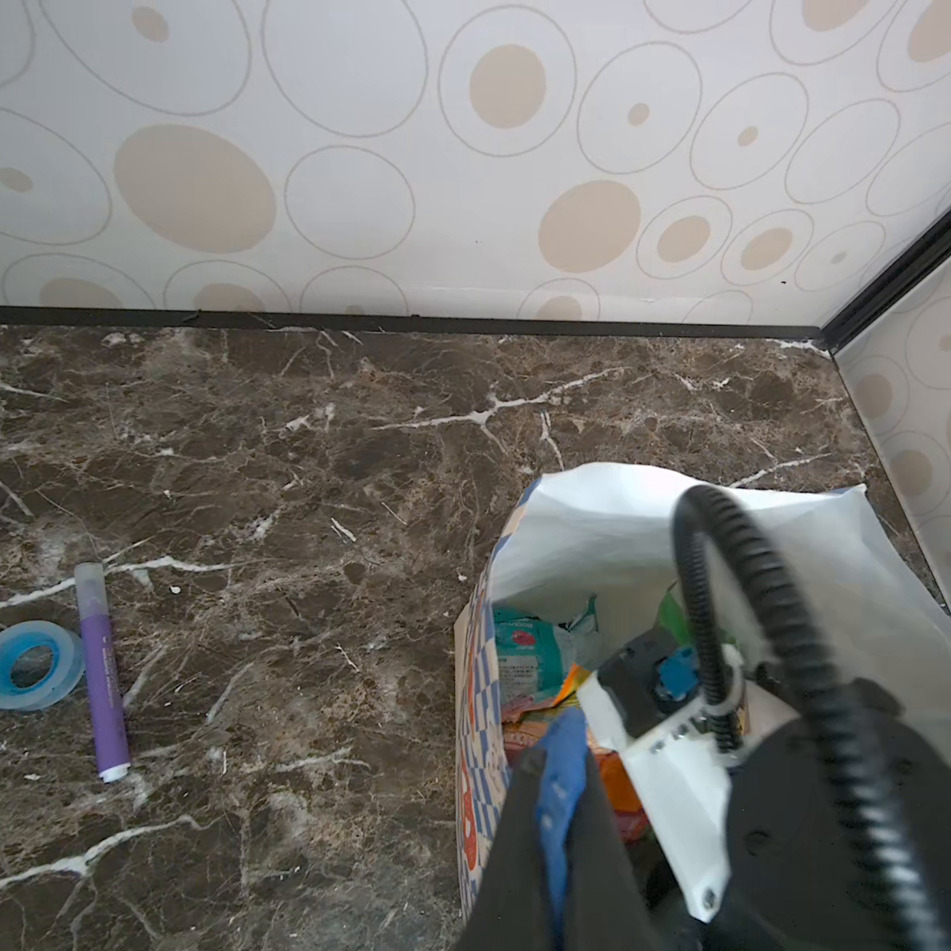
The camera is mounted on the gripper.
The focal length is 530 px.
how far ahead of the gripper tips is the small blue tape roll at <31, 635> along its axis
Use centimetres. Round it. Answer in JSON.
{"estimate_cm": 20}
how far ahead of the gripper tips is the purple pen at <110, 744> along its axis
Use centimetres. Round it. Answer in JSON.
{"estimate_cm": 17}
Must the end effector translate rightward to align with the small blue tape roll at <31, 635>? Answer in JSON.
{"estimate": false}
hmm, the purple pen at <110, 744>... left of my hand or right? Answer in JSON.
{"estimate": "left"}
